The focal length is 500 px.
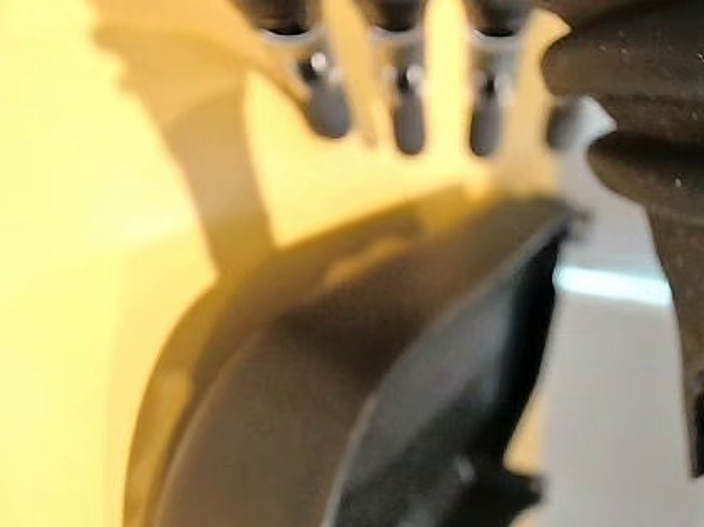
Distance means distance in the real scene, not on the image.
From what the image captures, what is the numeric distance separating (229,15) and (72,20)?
0.042 meters

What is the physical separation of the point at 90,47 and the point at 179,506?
116 mm

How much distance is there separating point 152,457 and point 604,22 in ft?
0.514

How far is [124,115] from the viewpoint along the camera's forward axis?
129mm

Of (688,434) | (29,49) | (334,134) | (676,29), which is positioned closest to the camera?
(676,29)

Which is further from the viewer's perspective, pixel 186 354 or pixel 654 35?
pixel 186 354

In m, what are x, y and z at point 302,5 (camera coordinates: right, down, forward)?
(-0.010, -0.055, 0.108)

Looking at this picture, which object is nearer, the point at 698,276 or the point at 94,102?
the point at 698,276

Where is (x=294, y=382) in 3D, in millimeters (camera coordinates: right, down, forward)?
(-15, 32, 138)

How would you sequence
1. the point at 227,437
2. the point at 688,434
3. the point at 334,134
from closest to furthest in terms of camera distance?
1. the point at 688,434
2. the point at 227,437
3. the point at 334,134

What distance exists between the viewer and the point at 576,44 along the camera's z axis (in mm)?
62

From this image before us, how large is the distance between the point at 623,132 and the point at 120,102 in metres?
0.113

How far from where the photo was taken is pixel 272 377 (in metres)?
0.142

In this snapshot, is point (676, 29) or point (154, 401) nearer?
point (676, 29)

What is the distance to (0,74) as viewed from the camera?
0.357 feet

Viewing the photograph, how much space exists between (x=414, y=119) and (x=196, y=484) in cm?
12.4

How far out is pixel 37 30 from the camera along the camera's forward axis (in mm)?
112

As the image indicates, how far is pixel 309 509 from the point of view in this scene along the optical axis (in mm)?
125

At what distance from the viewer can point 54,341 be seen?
0.129m

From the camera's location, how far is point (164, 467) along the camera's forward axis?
0.521 feet

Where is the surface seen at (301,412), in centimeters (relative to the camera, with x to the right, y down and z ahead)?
(-1.3, 3.8, 13.4)

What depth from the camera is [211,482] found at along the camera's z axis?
0.138 m
